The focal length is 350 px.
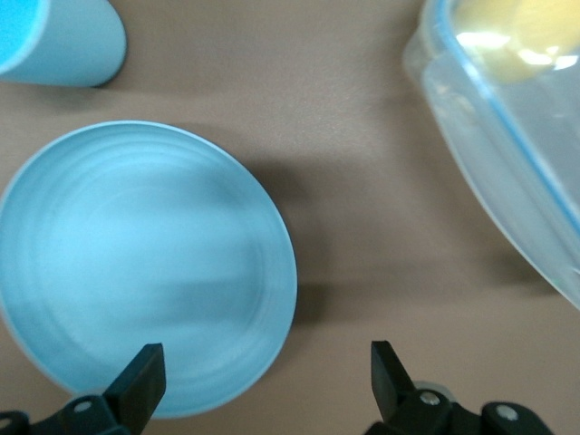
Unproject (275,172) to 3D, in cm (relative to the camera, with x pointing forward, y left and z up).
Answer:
(23.6, 1.2, 3.1)

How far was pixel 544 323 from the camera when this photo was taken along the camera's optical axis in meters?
0.245

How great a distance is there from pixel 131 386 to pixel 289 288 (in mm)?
131

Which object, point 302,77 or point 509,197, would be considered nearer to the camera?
point 509,197

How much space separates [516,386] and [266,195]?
22.9 cm

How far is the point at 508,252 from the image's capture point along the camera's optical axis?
9.37 inches

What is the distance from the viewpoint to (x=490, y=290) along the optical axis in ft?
0.798

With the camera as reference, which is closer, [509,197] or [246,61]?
[509,197]

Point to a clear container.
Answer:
(507, 117)

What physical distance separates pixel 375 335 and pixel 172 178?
0.181 meters

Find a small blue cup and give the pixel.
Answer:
(55, 40)

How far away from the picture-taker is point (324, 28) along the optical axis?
219 mm

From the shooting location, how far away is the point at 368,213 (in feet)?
0.780

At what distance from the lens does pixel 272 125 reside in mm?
230

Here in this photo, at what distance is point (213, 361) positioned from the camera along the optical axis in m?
0.260

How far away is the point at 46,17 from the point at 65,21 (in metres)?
0.012

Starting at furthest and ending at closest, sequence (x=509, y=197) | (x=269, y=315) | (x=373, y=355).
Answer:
(x=269, y=315), (x=509, y=197), (x=373, y=355)

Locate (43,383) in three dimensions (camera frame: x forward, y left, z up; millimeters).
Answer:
(271, 194, -129)

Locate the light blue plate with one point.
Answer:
[136,262]

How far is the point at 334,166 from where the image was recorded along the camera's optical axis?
0.233 meters
